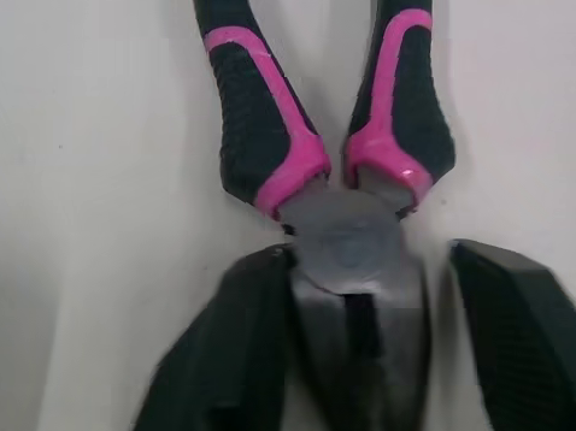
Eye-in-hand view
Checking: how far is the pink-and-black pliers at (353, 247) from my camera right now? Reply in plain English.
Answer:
About 3.3 in.
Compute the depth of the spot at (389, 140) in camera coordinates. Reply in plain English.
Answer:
Somewhere near 3.8 in.
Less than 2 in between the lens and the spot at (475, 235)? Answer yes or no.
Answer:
no
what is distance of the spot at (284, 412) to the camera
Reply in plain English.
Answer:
3.8 in from the camera.
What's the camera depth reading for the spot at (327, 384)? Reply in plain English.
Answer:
Approximately 3.2 in.
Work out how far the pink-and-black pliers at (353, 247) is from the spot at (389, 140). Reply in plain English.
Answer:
Looks like 1.1 in.
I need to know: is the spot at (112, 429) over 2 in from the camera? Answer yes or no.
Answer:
yes
